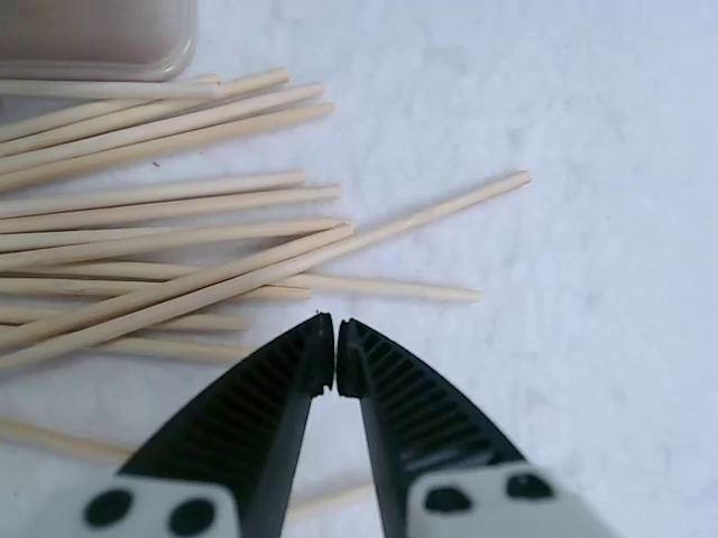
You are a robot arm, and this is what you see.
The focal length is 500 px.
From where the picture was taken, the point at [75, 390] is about 6.5 inches away.
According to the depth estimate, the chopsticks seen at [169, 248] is 6.9 inches from the camera.
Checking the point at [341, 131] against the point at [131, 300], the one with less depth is the point at [131, 300].
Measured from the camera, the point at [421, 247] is 7.5 inches away.
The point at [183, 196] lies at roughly 7.1 inches from the camera.
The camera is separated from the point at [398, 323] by 7.2 inches.
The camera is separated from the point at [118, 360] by 6.6 inches.
